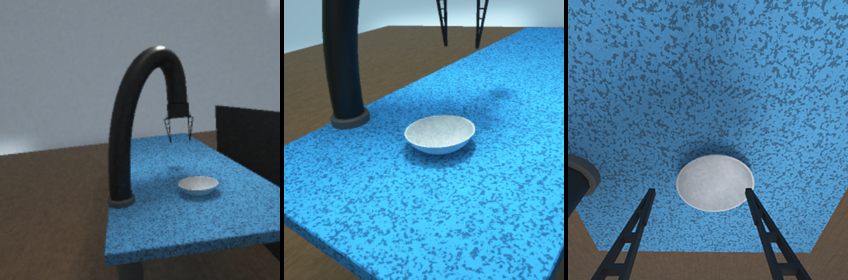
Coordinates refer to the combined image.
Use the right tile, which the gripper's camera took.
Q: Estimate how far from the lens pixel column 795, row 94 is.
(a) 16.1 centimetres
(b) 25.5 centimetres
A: (b) 25.5 centimetres
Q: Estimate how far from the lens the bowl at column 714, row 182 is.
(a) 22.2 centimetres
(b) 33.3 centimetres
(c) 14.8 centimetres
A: (b) 33.3 centimetres
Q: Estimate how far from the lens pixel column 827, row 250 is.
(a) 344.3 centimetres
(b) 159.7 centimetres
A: (b) 159.7 centimetres
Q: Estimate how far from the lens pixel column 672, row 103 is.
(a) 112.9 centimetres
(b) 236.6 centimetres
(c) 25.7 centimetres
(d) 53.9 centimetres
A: (c) 25.7 centimetres
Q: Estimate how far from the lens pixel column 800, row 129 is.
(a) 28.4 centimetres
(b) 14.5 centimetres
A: (a) 28.4 centimetres
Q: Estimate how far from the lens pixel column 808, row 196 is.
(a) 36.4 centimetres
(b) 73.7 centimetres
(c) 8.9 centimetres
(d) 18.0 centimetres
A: (a) 36.4 centimetres
